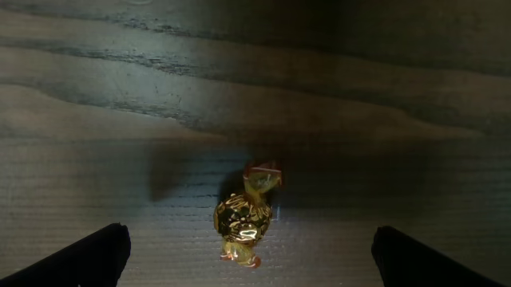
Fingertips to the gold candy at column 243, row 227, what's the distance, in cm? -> 0.5
